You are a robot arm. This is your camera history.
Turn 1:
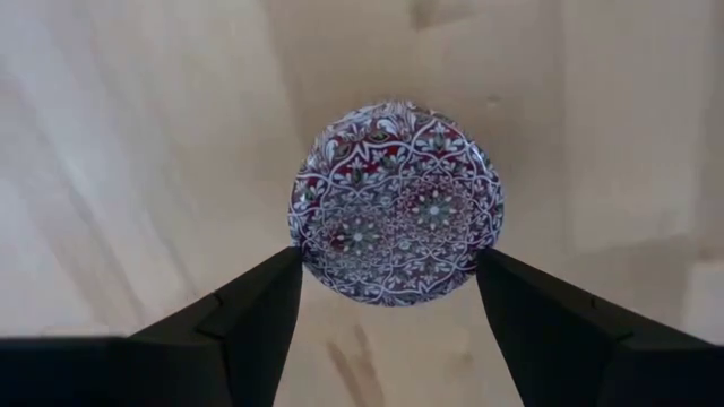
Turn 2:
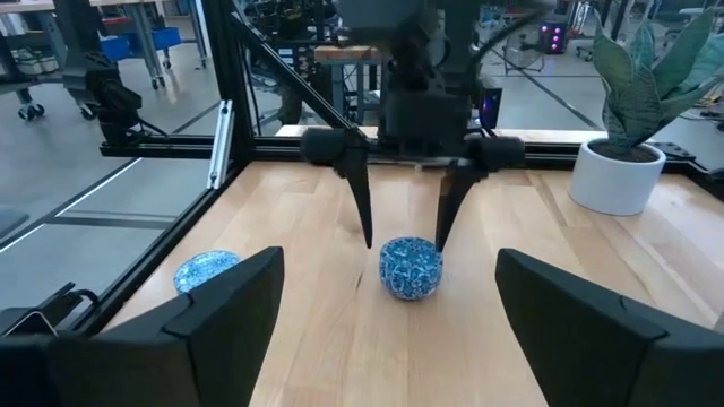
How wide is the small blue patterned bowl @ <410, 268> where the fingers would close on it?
Around 0.06 m, I'd say.

